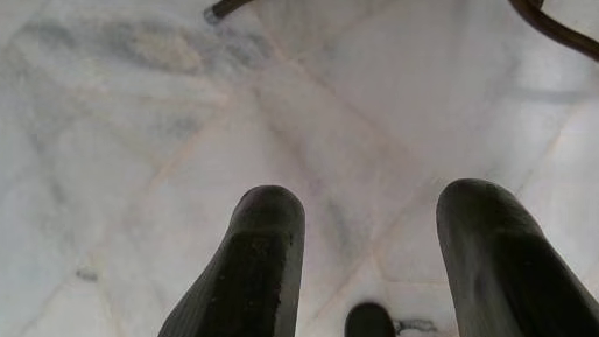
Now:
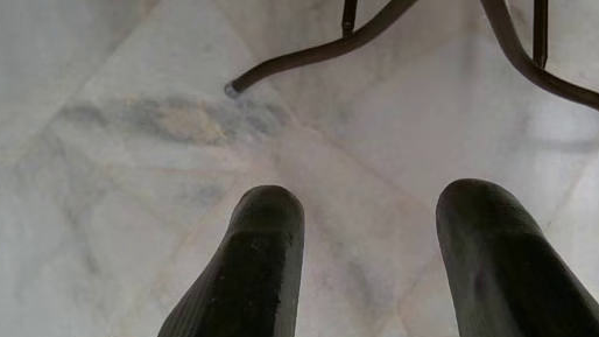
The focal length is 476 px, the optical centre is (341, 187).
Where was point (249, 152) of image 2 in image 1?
[229, 83]
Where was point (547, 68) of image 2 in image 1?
[543, 9]
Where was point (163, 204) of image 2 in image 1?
[136, 134]
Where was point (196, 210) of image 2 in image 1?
[171, 142]
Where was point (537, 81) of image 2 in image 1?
[533, 22]
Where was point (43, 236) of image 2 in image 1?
[7, 161]
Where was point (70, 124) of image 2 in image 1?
[34, 43]
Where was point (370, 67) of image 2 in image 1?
[359, 0]
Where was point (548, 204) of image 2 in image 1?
[530, 153]
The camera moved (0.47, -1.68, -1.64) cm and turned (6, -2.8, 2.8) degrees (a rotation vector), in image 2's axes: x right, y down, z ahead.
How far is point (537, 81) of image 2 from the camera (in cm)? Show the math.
Same point in image 1: (533, 22)
Lens distortion: small
Without the rotation = (533, 22) rotated by (-6, 2.8, -2.8) degrees = (547, 64)
Disparity in y = 64 - 81 = -17 px
Pixels from centre = 64 - 187 = -123 px
Depth = (focal length * move down - pixels from centre * move ahead) / disparity = (476 * (-1.68) - (-123) * (-1.64)) / (-17) = (-799.68 - 201.72) / (-17) = -1001.4 / (-17) = 58.9 cm
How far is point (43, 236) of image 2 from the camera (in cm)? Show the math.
Same point in image 1: (7, 161)
Lens distortion: small
Without the rotation = (7, 161) rotated by (-6, 2.8, -2.8) degrees = (40, 226)
Disparity in y = 226 - 236 = -10 px
Pixels from centre = 226 - 187 = 39 px
Depth = (focal length * move down - pixels from centre * move ahead) / disparity = (476 * (-1.68) - 39 * (-1.64)) / (-10) = (-799.68 - (-63.96)) / (-10) = -735.72 / (-10) = 73.6 cm
